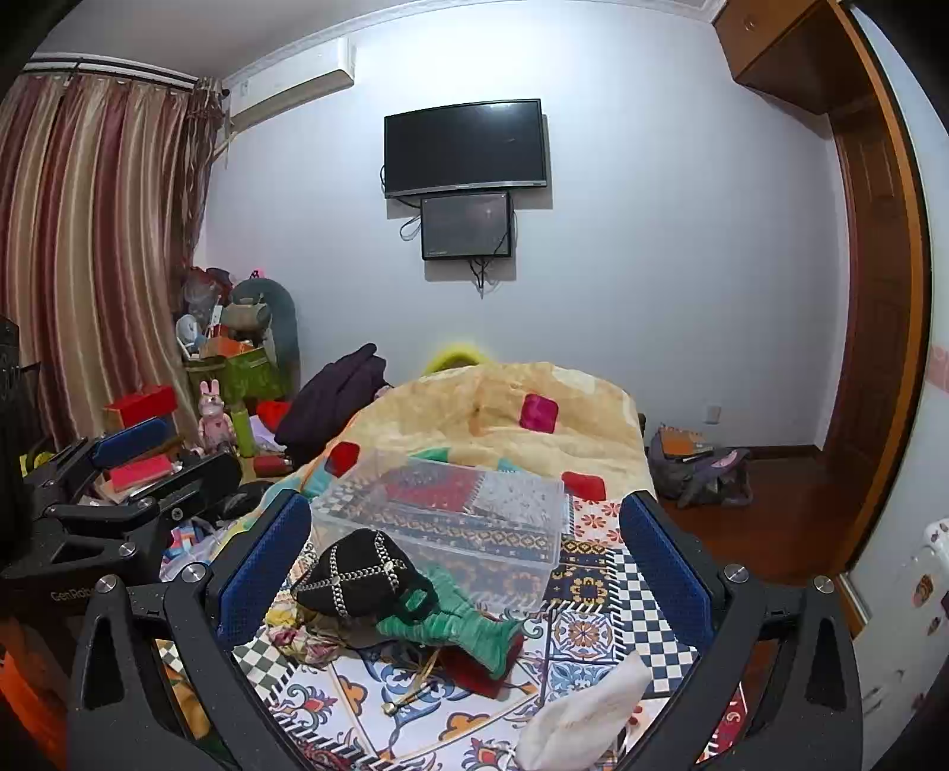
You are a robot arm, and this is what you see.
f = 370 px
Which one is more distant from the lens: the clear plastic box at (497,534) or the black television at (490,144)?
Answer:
The black television.
